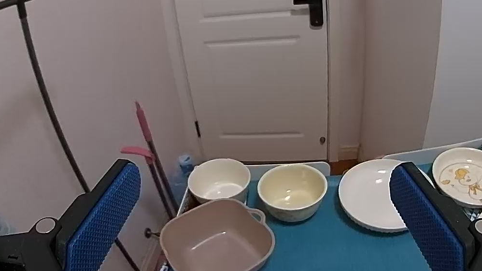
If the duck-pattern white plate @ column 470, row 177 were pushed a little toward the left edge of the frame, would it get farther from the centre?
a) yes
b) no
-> b
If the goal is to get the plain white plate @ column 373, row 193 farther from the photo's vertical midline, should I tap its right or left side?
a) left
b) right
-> a
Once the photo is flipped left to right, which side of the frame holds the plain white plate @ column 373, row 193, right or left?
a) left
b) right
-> a
